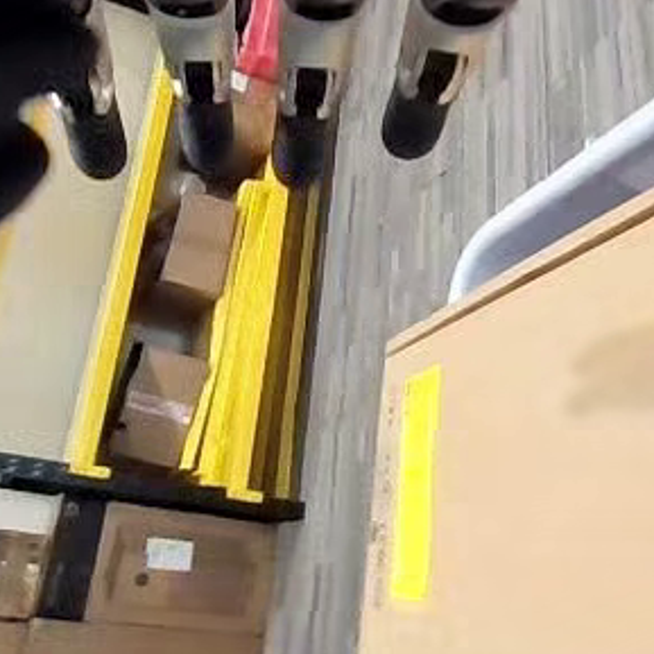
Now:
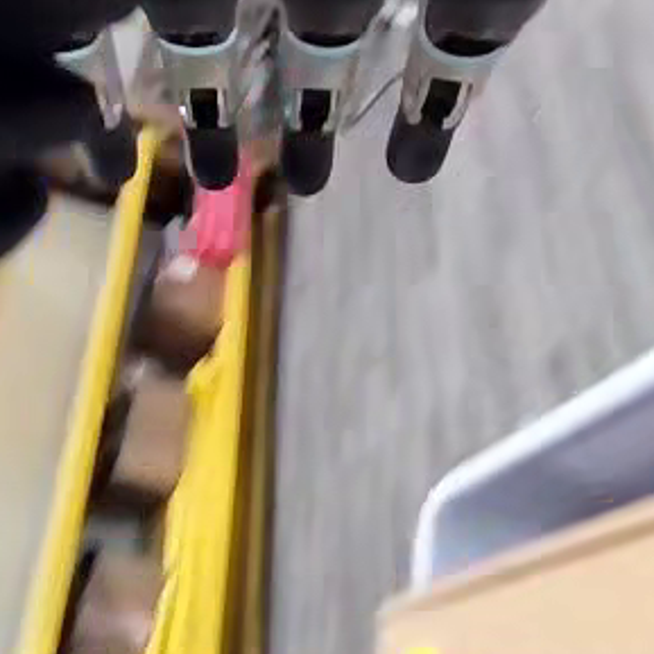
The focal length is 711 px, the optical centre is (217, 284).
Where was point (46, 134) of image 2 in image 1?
on the gripper
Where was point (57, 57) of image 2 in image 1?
on the gripper
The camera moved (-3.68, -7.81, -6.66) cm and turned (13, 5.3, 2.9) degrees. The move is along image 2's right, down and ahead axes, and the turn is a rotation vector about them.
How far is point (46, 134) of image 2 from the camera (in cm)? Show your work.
In image 1: it moves with the camera, so can't triangulate
Depth by eye ≈ 7.5 cm
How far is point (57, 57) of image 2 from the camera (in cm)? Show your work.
In image 1: it moves with the camera, so can't triangulate
Depth by eye ≈ 7.5 cm
